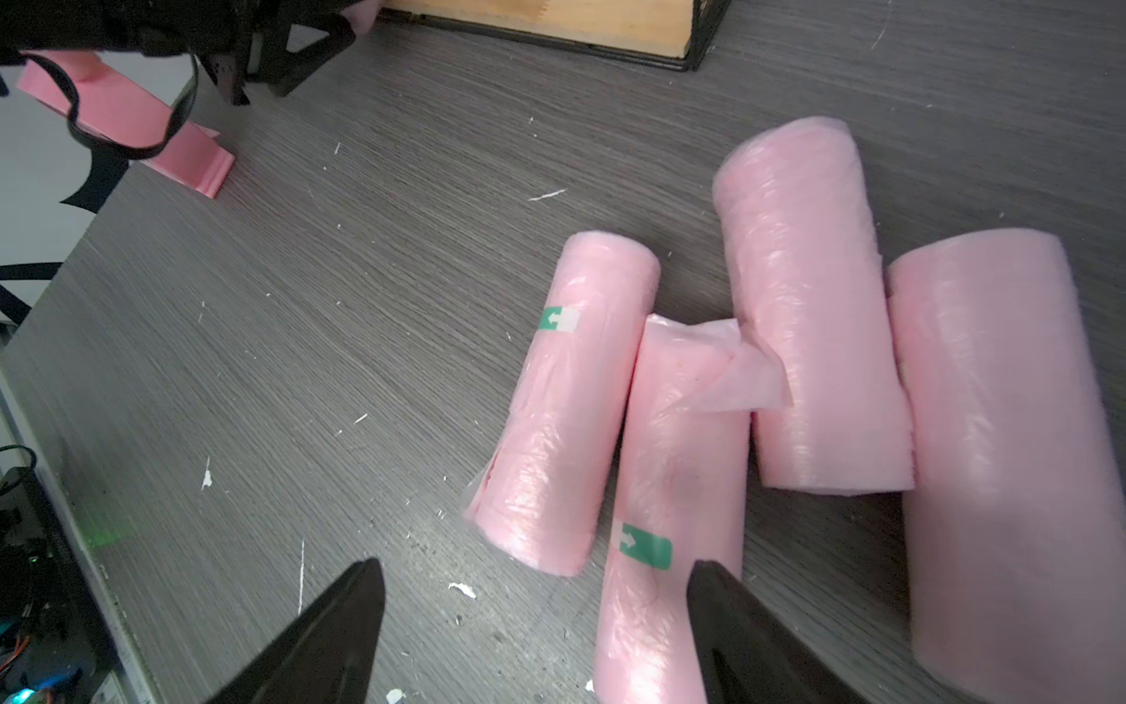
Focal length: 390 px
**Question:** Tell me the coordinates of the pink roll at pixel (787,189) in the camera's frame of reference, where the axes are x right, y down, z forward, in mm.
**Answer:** 98, -62, 157

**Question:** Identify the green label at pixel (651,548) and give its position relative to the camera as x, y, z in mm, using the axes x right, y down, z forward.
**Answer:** 39, 65, 141

